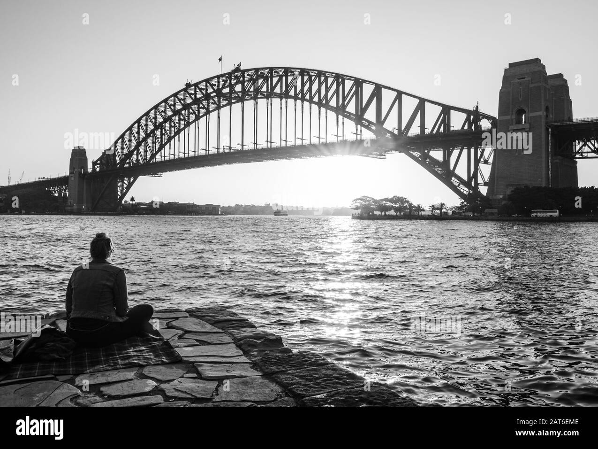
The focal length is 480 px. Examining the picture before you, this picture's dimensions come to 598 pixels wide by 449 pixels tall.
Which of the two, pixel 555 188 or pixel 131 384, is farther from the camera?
pixel 555 188

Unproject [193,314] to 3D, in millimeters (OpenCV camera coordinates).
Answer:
(-1490, 1275, 6706)

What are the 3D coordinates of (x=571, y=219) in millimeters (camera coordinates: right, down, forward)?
(33799, -608, 59089)

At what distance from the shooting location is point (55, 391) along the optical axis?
3.62 metres

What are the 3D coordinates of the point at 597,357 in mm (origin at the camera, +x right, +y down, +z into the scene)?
(3637, 1616, 5810)

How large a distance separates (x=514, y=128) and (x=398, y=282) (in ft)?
176

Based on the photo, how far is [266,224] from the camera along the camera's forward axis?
243ft

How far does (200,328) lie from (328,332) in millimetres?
2082

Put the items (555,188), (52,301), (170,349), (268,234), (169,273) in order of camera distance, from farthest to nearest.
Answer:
(555,188) → (268,234) → (169,273) → (52,301) → (170,349)

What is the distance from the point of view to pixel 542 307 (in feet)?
28.9

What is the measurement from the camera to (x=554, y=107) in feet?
208

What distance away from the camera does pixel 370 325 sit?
24.8 ft

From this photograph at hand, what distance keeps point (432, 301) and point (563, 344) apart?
10.9ft

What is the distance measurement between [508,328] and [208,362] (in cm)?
500

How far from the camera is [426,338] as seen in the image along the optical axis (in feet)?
22.1

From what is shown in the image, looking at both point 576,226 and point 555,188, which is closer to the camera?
point 576,226

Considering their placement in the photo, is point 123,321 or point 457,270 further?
point 457,270

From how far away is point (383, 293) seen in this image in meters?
10.8

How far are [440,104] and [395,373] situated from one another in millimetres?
64650

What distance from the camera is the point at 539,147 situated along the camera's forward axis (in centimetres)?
5704

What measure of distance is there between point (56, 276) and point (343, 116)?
56927 millimetres

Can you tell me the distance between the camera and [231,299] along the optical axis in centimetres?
985
